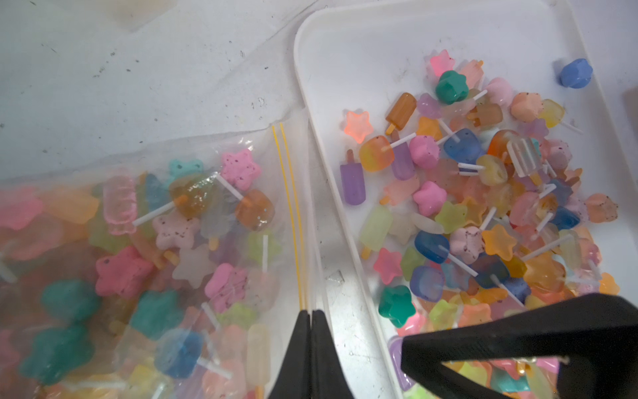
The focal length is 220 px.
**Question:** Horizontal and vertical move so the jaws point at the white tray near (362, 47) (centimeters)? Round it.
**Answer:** 4 right, then 11 up

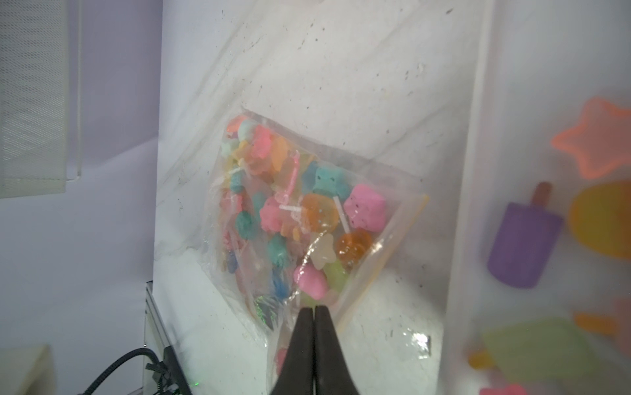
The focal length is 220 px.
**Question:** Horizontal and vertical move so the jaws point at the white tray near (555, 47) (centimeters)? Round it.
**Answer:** 8 right, then 10 up

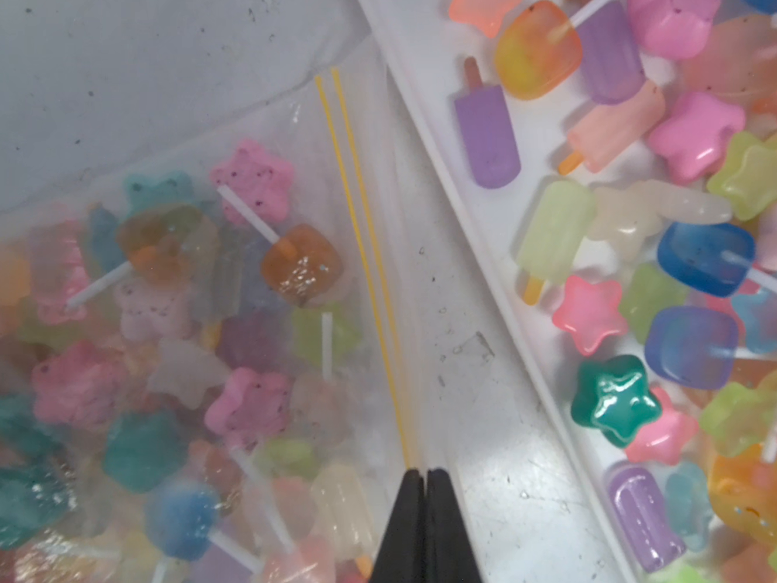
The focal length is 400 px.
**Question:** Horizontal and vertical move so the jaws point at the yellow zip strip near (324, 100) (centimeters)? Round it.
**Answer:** 3 left, then 8 up

